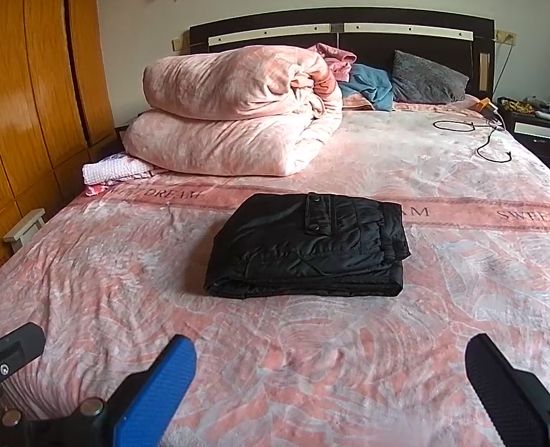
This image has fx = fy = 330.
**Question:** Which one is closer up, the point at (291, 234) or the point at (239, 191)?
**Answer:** Closer: the point at (291, 234)

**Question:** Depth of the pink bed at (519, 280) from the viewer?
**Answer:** That's 45.5 cm.

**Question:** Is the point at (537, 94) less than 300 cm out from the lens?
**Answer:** yes

